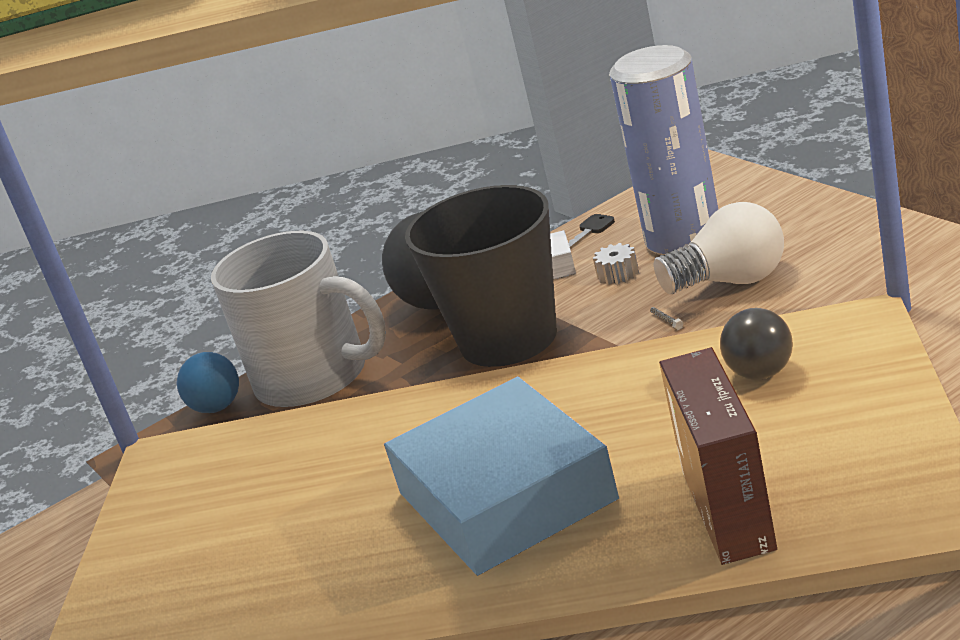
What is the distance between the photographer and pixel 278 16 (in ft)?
1.761

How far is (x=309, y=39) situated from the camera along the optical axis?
11.328ft

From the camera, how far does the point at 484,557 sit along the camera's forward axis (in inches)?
28.25

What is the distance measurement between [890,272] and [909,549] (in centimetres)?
22.3

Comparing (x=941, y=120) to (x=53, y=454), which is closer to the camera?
(x=941, y=120)

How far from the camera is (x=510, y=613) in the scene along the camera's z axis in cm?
69.1

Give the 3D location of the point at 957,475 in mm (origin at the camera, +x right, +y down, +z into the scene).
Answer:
(230, 75, 699)

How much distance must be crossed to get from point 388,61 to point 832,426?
2.842 metres

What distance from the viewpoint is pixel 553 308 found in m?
0.913

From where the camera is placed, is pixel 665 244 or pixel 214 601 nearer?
pixel 214 601

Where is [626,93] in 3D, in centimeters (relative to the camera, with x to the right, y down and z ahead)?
(9.3, -14.4, 92.0)

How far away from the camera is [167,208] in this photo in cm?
365.7

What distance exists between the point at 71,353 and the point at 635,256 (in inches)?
93.18

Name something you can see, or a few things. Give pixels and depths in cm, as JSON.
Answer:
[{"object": "can", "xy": [664, 144], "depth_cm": 92.9}, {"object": "box", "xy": [719, 455], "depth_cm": 65.3}]

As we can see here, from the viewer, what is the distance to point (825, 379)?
2.602 feet

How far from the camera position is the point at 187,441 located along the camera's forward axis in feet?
2.949

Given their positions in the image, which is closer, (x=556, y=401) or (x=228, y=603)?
(x=228, y=603)

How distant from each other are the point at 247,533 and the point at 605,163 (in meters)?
2.361
